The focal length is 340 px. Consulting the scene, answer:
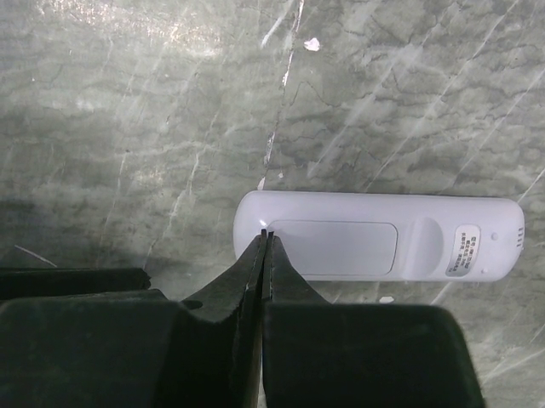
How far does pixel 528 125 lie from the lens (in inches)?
6.67

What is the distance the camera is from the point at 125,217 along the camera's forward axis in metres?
0.165

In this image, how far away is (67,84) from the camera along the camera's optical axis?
145 millimetres

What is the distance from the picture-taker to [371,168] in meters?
0.169

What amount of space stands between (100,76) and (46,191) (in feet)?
0.202

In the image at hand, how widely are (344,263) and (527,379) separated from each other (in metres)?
0.175

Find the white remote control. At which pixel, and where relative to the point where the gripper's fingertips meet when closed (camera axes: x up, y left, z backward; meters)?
(379, 246), offset (-0.002, -0.052, -0.007)

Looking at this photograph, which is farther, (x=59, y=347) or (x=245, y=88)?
(x=245, y=88)

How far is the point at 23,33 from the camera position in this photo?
13.8cm

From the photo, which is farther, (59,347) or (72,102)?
(72,102)

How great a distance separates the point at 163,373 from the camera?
0.101 feet

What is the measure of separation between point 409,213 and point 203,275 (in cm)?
10.9

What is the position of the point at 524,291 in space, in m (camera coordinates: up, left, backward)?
(-0.054, -0.148, -0.200)

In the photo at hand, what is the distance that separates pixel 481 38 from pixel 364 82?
58mm

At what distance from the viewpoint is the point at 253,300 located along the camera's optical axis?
80 mm

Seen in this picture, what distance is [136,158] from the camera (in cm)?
15.7

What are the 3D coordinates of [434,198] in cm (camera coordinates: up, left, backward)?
(0.2, -7.6, -16.3)
